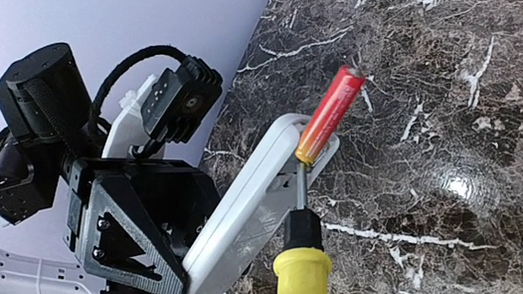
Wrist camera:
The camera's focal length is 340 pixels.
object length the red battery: 44 millimeters.
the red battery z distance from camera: 122 millimeters.
